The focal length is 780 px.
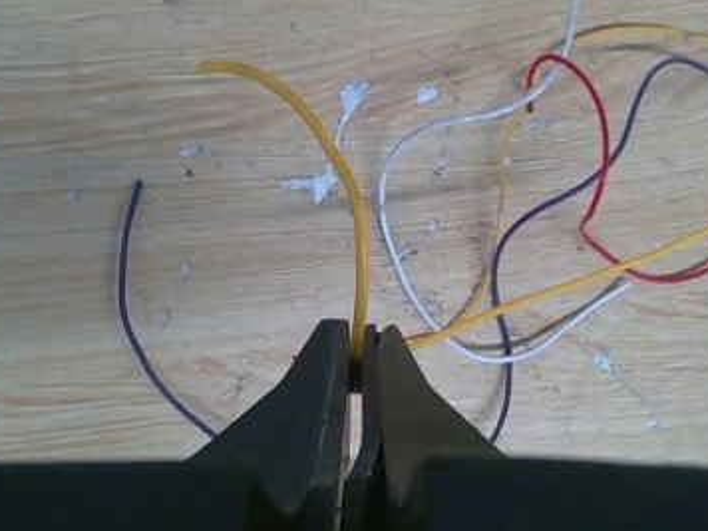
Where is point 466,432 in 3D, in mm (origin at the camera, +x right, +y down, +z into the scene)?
(13, 19, 91)

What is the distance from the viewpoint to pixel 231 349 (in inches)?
9.20

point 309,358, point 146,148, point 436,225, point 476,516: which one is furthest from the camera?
point 436,225

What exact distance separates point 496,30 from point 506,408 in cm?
12.2

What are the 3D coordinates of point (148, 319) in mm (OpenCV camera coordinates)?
(-60, 16, 228)

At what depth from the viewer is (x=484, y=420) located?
25.5cm

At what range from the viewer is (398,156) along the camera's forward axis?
0.244 meters

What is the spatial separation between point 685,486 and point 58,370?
214mm

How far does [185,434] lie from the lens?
9.12 inches

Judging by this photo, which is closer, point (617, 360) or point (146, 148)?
point (146, 148)

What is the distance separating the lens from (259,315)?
9.26 inches

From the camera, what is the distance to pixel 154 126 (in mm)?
225

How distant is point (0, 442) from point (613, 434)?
0.638 feet

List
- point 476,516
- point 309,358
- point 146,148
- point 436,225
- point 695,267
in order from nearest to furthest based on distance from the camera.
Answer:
point 476,516
point 309,358
point 146,148
point 436,225
point 695,267

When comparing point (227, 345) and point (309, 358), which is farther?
point (227, 345)

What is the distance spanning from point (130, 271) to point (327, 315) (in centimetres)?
6.0

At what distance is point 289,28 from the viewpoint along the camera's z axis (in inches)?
9.19

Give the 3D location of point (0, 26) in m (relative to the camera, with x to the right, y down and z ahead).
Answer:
(-0.098, -0.066, 0.214)

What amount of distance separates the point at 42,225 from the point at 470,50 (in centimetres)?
14.1

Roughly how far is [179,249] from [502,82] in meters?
0.115

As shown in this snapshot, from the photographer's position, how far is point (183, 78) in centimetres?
22.7

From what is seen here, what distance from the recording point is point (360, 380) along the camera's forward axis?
113 mm

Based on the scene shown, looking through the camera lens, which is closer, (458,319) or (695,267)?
(458,319)
